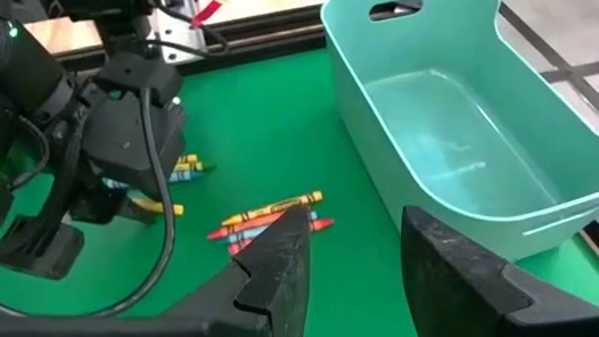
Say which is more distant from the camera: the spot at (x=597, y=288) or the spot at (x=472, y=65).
the spot at (x=472, y=65)

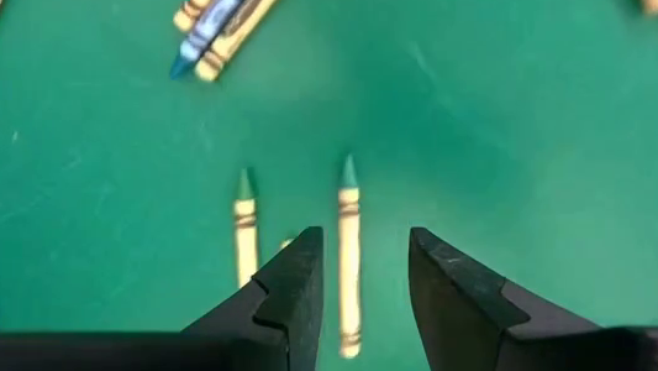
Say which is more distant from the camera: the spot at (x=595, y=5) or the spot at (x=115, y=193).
the spot at (x=115, y=193)

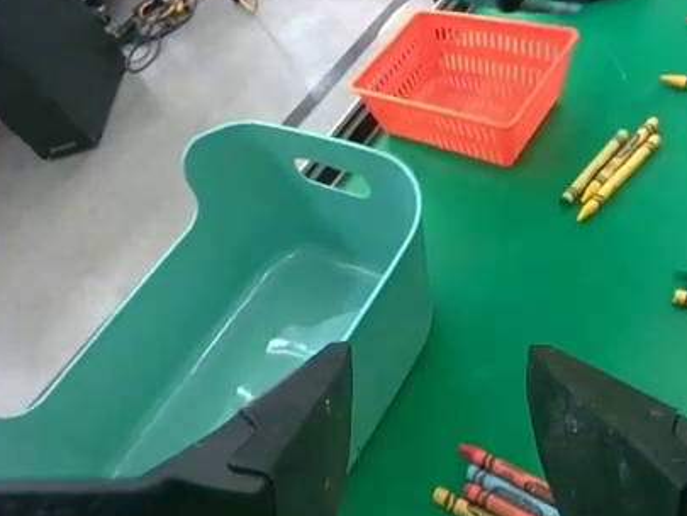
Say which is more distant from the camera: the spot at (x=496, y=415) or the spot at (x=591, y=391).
the spot at (x=496, y=415)

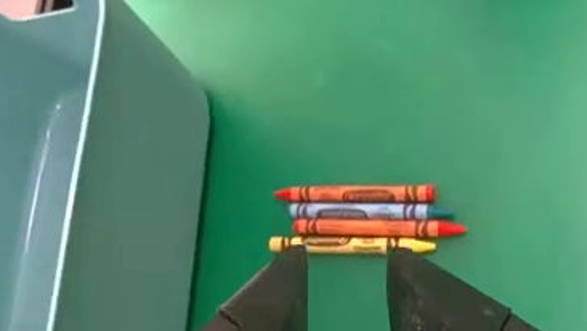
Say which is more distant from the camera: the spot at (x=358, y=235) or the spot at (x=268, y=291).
the spot at (x=358, y=235)

